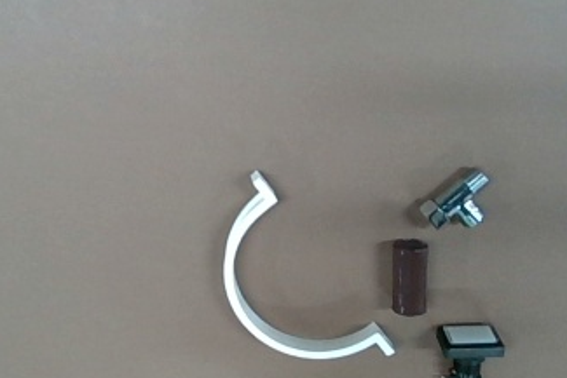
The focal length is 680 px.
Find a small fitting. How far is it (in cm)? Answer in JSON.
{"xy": [454, 202], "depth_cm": 55.6}
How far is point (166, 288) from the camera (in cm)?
60.8
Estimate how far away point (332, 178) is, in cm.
57.6
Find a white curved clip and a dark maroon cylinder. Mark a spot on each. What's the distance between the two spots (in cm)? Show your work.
White curved clip: pixel (299, 347), depth ≈ 59.7 cm
Dark maroon cylinder: pixel (412, 251), depth ≈ 56.2 cm
Gap in the image plane ≈ 12.6 cm
Depth gap = 59.7 - 56.2 = 3.5 cm
Total distance = sqrt(gap in the image plane^2 + depth gap^2) = sqrt(12.6^2 + 3.5^2) = 13.1 cm
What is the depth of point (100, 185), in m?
0.586
